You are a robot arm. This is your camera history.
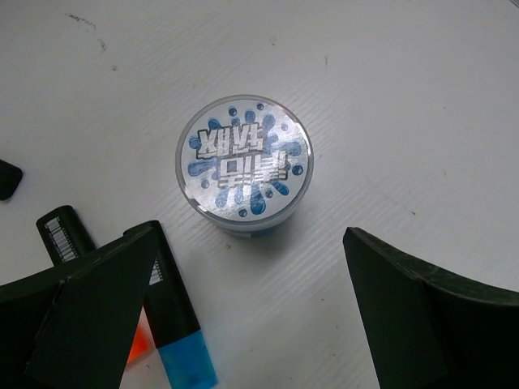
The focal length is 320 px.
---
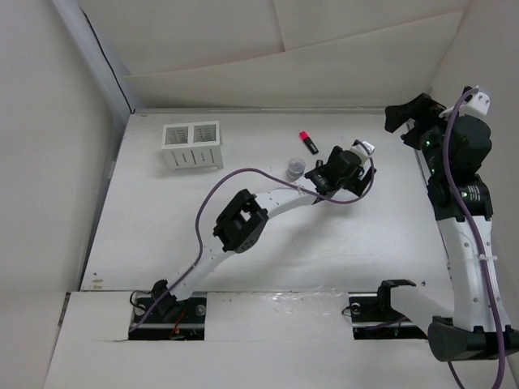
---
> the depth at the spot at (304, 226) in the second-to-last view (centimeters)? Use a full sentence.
In camera coordinates, the spot at (304, 226) in the second-to-last view has a depth of 20.8cm.
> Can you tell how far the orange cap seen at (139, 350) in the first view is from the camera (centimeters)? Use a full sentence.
Measured from the camera, the orange cap seen at (139, 350) in the first view is 18.3cm away.
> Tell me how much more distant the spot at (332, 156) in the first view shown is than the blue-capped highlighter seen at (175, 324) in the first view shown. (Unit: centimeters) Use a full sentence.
The range offset of the spot at (332, 156) in the first view shown beyond the blue-capped highlighter seen at (175, 324) in the first view shown is 3.5cm.
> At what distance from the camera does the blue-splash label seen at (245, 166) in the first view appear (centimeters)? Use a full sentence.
By my estimate, the blue-splash label seen at (245, 166) in the first view is 14.3cm from the camera.
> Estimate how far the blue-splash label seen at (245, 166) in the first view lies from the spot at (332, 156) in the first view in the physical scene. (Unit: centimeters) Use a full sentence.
The 3D distance between the spot at (332, 156) in the first view and the blue-splash label seen at (245, 166) in the first view comes to 9.4cm.
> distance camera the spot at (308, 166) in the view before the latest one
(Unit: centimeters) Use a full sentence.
The spot at (308, 166) in the view before the latest one lies at roughly 14.3cm from the camera.
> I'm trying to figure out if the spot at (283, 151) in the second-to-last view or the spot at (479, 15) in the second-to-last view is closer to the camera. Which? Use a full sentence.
From the camera's viewpoint, the closer of the spot at (283, 151) in the second-to-last view and the spot at (479, 15) in the second-to-last view is the spot at (283, 151) in the second-to-last view.
